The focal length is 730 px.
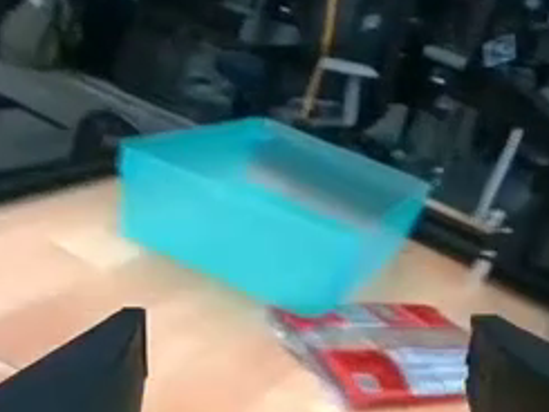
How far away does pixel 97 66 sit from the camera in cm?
399.8

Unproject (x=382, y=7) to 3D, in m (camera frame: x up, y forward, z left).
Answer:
(0.829, 3.073, -0.444)

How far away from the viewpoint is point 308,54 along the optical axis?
2383 mm

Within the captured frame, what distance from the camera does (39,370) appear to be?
0.081 m

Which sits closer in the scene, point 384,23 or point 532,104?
point 532,104

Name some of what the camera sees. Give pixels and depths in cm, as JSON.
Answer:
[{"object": "teal bin", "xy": [274, 211], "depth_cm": 47.9}, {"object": "red packet", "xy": [386, 352], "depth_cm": 47.9}]

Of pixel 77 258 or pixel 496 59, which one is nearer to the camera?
pixel 77 258

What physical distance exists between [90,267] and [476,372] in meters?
0.405

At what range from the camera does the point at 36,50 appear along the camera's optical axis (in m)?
3.851

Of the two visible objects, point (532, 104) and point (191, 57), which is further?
point (191, 57)

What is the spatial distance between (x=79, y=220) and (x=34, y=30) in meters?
3.605

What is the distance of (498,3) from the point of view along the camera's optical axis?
117.9 cm

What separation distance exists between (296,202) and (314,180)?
0.095 feet

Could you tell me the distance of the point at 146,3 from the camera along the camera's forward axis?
2.177 m

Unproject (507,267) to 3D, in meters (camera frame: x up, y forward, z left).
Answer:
(-0.059, 0.699, -0.220)

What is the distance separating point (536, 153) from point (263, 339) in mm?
435

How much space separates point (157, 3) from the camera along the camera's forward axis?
85.68 inches

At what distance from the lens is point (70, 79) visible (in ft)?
13.092
